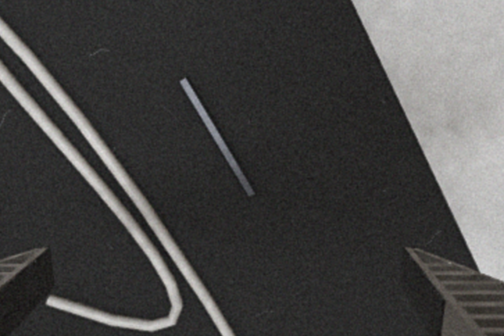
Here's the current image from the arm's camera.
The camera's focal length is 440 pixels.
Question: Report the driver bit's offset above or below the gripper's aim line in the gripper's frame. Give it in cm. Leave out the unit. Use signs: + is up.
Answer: 2.4

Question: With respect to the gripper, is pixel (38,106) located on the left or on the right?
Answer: left

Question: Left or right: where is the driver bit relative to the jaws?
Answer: left

